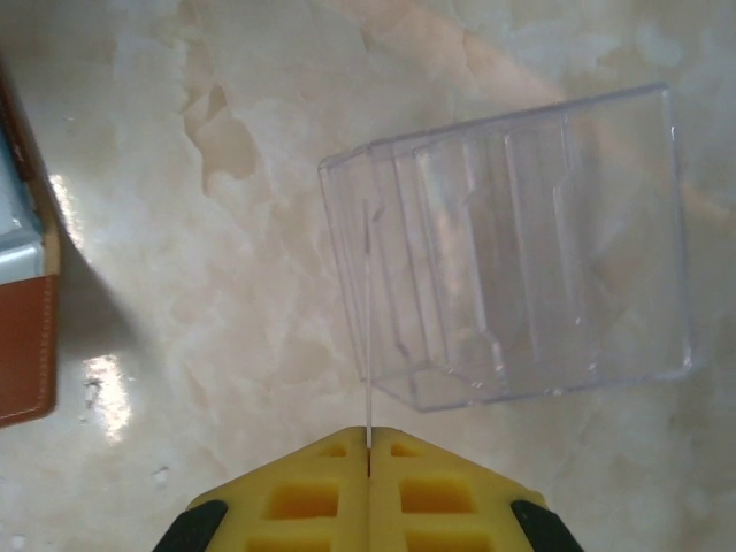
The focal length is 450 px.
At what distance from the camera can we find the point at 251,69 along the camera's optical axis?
0.193 m

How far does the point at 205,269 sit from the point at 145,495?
0.113m

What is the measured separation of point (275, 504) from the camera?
6.9 centimetres

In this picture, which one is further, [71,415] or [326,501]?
[71,415]

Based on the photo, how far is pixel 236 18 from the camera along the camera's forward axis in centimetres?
18.9

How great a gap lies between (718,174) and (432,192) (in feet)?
0.470

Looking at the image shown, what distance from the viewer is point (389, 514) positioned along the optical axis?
0.198 ft

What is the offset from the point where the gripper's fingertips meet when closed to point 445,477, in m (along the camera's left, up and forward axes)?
(-0.011, 0.005, -0.023)

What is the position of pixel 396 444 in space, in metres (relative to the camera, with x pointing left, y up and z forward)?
(-0.005, -0.030, 0.082)

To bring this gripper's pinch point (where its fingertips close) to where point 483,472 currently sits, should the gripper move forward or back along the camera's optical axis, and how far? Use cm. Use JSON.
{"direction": "back", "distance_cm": 2.1}

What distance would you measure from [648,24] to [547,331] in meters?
0.150

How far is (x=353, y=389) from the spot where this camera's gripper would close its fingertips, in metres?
0.126

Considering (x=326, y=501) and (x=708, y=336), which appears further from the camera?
(x=708, y=336)

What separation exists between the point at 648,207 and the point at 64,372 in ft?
0.935

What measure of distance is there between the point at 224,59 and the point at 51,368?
142 mm

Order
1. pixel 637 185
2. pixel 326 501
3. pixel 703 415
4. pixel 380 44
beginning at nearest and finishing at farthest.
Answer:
pixel 326 501 < pixel 380 44 < pixel 637 185 < pixel 703 415

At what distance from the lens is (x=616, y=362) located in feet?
0.752

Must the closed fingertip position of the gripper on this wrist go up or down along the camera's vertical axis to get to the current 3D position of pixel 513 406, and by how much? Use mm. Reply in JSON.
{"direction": "down", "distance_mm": 28}

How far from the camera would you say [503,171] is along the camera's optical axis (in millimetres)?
209

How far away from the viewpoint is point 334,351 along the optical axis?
21.4cm

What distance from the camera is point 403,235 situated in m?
0.209

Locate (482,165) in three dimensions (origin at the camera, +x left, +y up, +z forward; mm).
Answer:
(-53, 53, 208)

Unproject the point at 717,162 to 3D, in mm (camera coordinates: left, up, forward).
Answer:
(-171, 58, 219)

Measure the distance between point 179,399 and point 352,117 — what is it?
151 mm

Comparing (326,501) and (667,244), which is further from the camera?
(667,244)

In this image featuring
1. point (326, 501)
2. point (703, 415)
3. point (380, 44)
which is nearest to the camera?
point (326, 501)

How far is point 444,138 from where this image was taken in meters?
0.205
